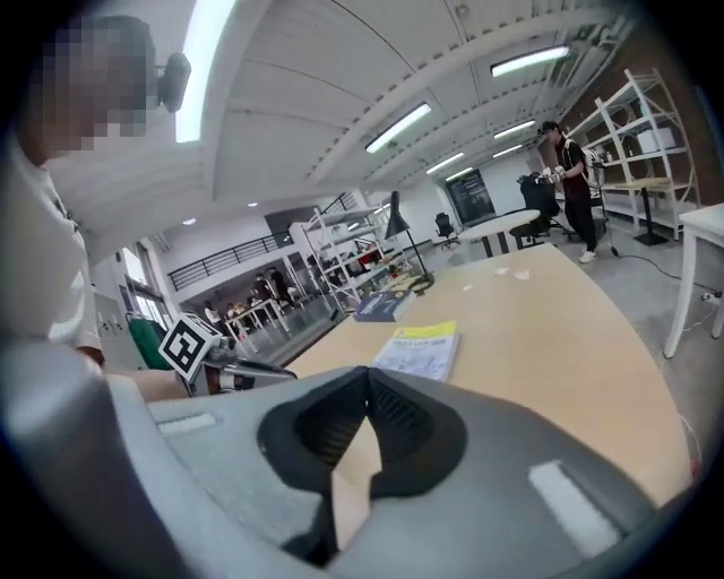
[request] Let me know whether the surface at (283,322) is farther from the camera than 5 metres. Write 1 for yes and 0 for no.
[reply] 0
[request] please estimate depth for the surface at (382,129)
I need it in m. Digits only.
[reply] 2.38
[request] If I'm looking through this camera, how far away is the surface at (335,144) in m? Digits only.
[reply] 2.33
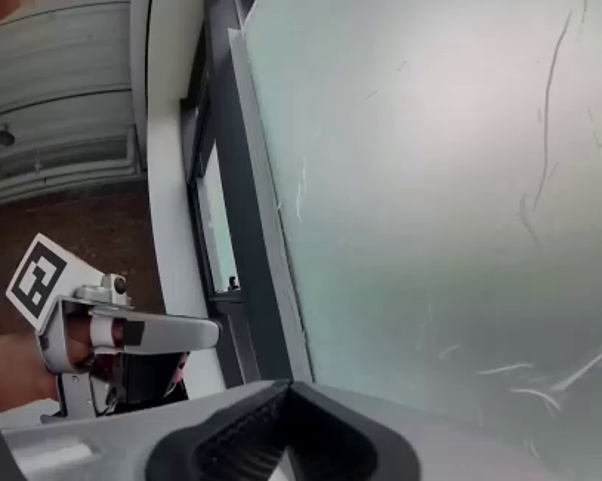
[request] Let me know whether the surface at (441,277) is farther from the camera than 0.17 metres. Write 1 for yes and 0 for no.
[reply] 1
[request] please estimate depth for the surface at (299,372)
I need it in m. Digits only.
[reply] 0.54
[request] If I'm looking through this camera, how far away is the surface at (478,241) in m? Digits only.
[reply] 0.22
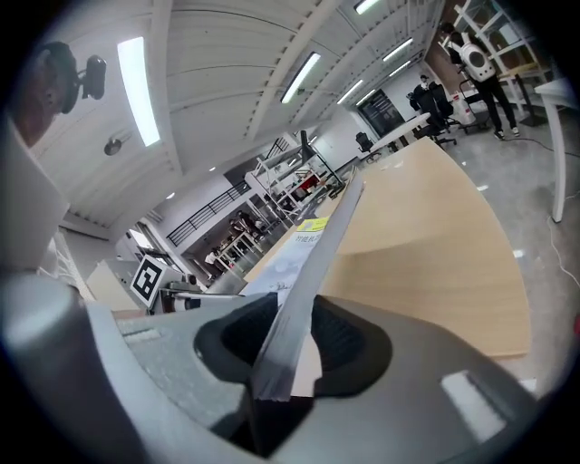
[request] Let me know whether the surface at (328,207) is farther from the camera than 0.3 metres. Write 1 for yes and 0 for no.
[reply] 1
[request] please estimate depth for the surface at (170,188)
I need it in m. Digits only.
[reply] 2.10
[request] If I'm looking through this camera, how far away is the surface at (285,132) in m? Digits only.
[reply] 3.87
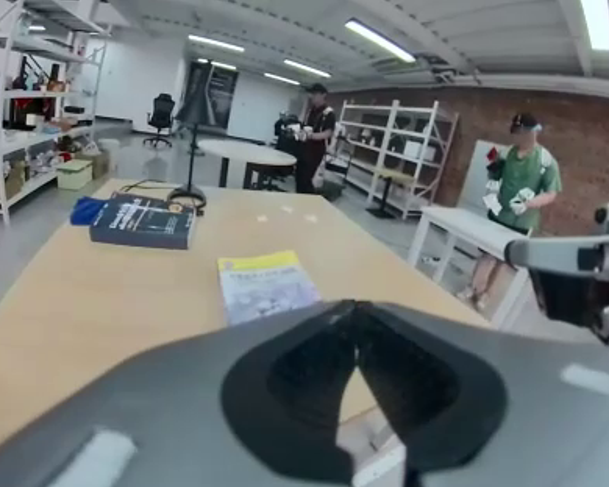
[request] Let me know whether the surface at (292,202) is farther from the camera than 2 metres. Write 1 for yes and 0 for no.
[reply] 0
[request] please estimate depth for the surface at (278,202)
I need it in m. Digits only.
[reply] 1.02
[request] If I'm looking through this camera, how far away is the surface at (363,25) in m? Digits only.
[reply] 1.98
